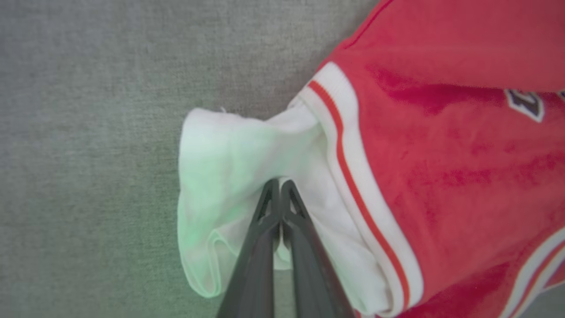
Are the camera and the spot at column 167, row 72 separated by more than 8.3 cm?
Yes.
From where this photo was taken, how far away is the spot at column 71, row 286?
About 11.6 cm.
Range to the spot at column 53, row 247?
About 11.3 cm.
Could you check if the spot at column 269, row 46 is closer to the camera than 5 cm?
No.
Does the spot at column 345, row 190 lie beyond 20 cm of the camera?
No.
